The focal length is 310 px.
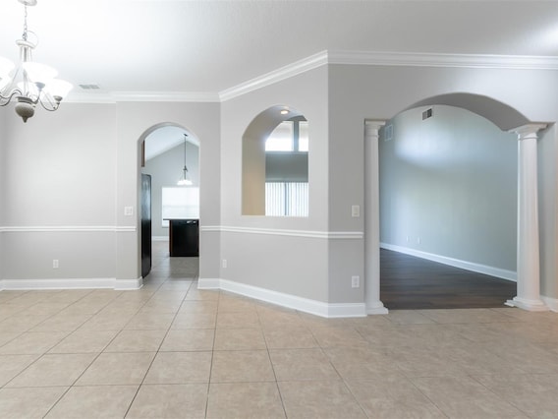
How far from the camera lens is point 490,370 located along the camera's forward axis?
7.63 ft

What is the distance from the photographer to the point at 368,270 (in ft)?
11.8

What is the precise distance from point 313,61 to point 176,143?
372 inches

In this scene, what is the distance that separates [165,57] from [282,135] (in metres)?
6.65

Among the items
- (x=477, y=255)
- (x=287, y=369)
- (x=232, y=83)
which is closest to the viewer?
(x=287, y=369)

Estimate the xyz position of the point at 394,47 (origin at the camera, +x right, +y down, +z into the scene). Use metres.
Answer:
(1.23, -1.72, 3.33)

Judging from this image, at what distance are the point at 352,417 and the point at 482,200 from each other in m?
5.24

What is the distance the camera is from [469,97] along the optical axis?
12.1ft

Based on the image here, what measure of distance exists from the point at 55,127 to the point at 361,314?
198 inches

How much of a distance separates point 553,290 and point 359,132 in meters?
2.94

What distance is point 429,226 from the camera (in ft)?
23.6

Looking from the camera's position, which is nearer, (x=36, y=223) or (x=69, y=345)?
(x=69, y=345)

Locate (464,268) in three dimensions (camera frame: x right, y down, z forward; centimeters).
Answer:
(360, 114, 607)

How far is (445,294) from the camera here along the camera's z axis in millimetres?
4357

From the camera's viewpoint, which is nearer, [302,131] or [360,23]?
[360,23]

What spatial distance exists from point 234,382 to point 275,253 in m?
1.94

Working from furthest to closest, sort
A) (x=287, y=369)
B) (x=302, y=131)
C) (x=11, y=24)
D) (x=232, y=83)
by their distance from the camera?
(x=302, y=131)
(x=232, y=83)
(x=11, y=24)
(x=287, y=369)

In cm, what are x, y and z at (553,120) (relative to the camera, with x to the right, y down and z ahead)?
(319, -103, 361)

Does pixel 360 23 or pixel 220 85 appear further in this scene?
pixel 220 85

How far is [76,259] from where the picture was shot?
473cm

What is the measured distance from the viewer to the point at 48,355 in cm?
256

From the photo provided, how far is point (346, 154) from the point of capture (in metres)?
3.49

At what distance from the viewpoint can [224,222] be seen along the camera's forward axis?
4.58 meters
